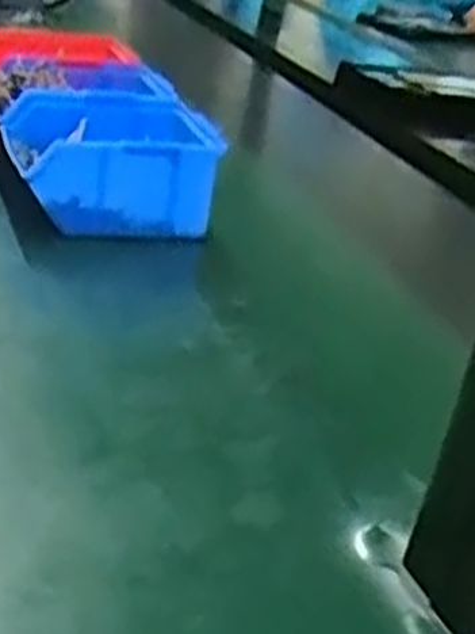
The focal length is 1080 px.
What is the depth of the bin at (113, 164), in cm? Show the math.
Endpoints: (3, 143), (226, 149)
True size ≈ 15.4 cm
Size in pixels = sqrt((226 - 3)^2 + (149 - 143)^2) = 223 px
Distance from the camera = focal length * true size / size in pixels = 1080 * 15.4 / 223 = 74.6 cm
